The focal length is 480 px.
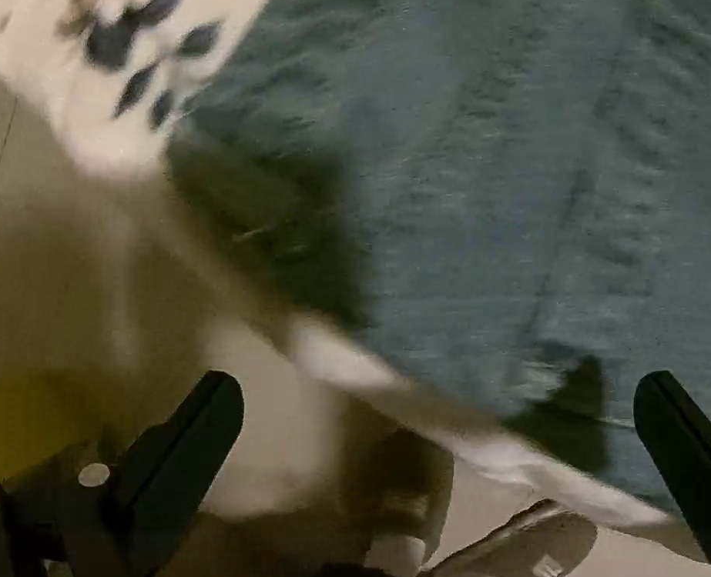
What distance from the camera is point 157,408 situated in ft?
2.47

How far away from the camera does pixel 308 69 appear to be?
0.14m

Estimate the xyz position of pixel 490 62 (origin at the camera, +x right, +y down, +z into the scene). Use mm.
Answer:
(39, -69, 128)

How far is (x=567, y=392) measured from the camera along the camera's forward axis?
135 millimetres

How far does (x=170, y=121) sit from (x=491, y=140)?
109 mm

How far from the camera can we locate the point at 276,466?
71.1 cm

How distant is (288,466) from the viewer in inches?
27.88

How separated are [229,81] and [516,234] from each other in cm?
10.6

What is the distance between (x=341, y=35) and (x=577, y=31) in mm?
76

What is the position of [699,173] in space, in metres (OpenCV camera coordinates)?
(0.112, -0.036, 0.123)

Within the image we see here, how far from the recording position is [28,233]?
2.584 ft

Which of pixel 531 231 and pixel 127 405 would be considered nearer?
pixel 531 231

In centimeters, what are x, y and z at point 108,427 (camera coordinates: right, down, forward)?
(-46.4, 26.1, 77.1)

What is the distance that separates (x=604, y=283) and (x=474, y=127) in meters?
0.06

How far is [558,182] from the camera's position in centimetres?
13.0

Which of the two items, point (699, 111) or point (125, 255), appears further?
point (125, 255)

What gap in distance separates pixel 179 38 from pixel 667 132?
0.17m

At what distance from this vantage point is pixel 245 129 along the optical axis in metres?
0.14

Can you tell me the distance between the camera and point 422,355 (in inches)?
5.57

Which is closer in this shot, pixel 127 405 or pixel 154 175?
pixel 154 175

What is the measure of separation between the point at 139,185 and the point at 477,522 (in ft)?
2.32
